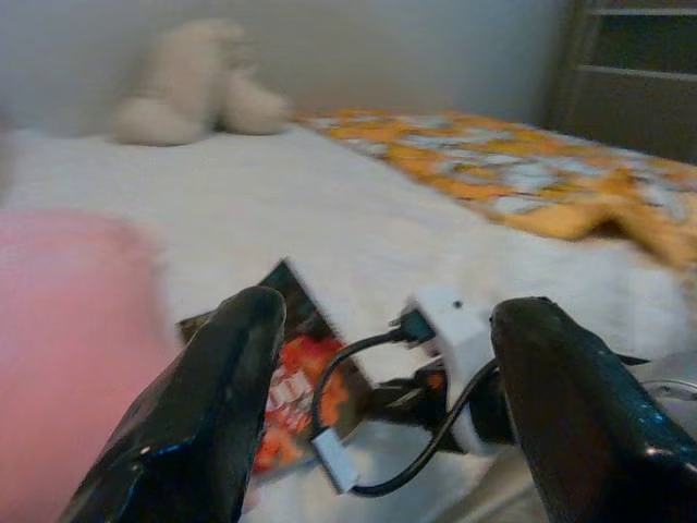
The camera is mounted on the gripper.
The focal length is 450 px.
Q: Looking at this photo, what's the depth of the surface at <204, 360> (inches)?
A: 2.8 in.
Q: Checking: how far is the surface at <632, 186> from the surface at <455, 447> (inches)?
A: 28.3 in.
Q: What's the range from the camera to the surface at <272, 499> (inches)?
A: 13.3 in.
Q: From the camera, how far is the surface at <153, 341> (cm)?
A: 32.3 cm.
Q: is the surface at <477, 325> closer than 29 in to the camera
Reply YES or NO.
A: YES.
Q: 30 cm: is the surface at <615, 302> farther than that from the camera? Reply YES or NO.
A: YES.
